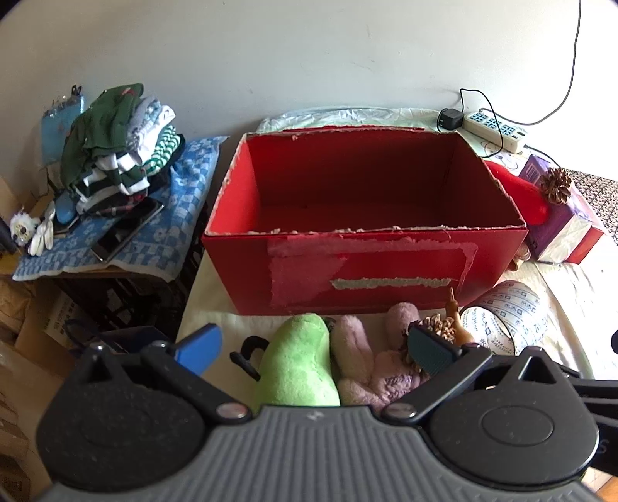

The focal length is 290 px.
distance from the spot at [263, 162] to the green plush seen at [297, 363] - 0.26 metres
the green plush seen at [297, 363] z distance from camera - 0.21 metres
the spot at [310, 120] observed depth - 0.63 metres
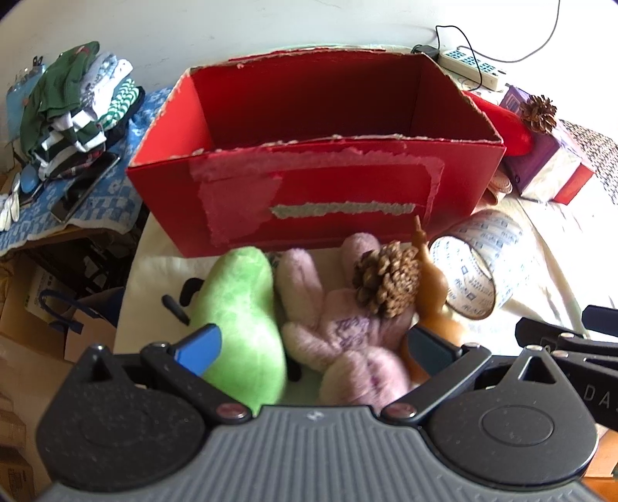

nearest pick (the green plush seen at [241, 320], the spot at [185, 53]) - The green plush seen at [241, 320]
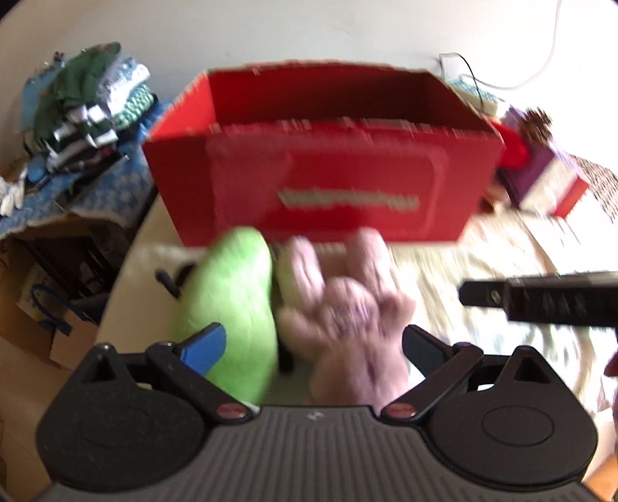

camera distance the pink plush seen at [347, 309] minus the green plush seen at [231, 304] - 0.03 metres
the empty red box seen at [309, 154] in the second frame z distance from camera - 0.18 metres
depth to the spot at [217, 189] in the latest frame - 0.21 metres
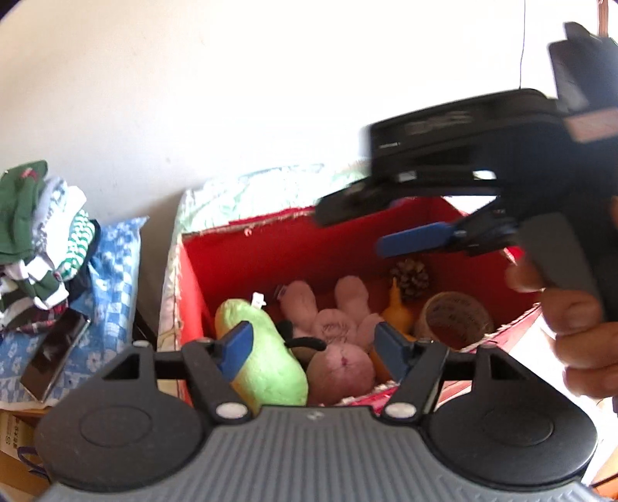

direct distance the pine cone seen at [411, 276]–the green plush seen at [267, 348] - 0.20 metres
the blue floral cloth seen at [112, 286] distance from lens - 0.37 metres
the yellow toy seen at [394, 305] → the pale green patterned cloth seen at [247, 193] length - 0.37 metres
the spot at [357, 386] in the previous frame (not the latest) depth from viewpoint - 0.15 metres
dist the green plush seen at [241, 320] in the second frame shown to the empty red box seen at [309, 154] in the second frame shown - 0.12 metres
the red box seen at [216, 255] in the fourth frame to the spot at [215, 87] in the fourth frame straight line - 0.41 metres
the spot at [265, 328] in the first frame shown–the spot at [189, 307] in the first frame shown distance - 0.11 metres
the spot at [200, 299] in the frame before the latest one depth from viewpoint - 0.16 metres
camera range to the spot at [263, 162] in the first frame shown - 0.36 metres
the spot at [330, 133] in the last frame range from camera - 0.62 metres
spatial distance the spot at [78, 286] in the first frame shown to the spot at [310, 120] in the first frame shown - 0.86 metres
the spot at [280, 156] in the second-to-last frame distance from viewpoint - 0.19 metres
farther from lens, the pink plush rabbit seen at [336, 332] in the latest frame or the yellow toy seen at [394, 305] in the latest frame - The yellow toy
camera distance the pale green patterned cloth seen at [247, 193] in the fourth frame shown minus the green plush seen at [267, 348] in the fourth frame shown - 0.32 metres
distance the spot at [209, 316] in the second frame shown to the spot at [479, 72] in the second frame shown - 0.66 metres
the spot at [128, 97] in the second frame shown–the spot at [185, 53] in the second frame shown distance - 0.20 metres
